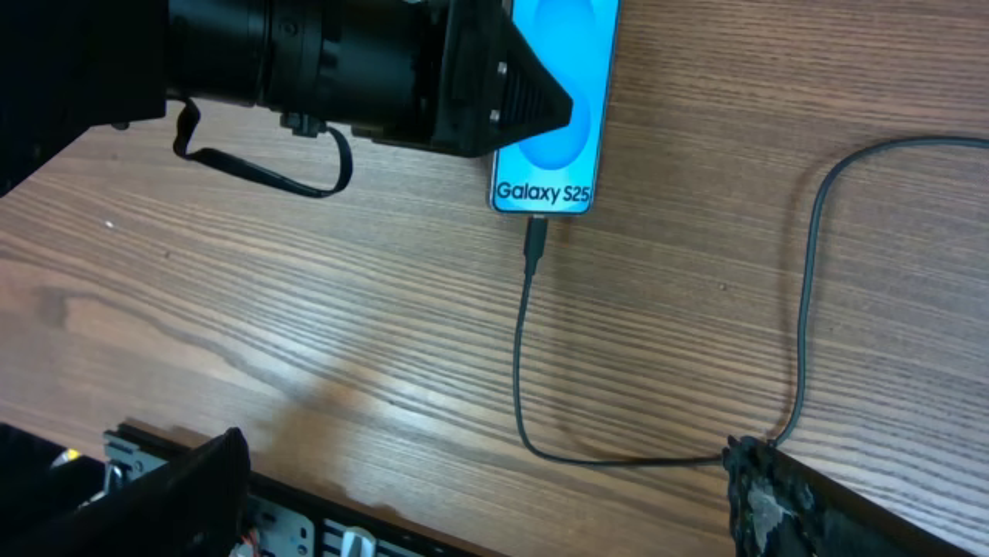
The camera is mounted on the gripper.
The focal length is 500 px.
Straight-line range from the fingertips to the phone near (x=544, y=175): 21.7cm.
